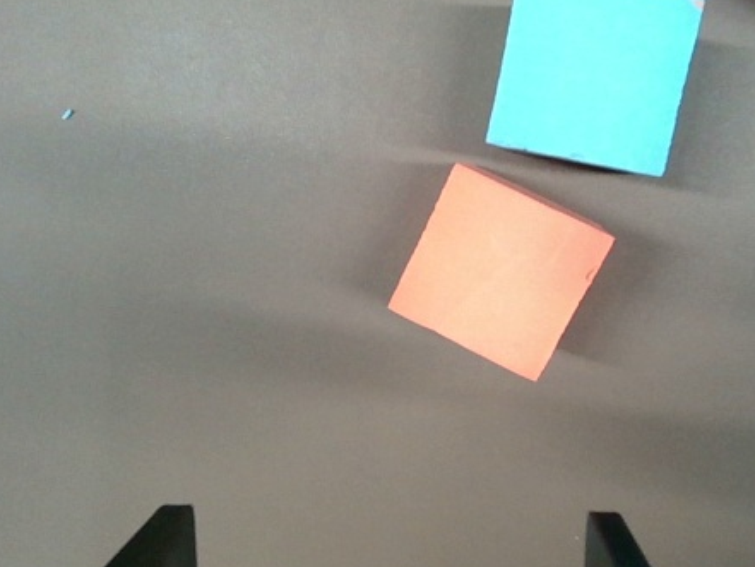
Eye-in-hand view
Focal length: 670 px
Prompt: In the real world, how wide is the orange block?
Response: 6.0 centimeters.

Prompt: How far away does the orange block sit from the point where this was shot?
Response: 23.9 centimeters.

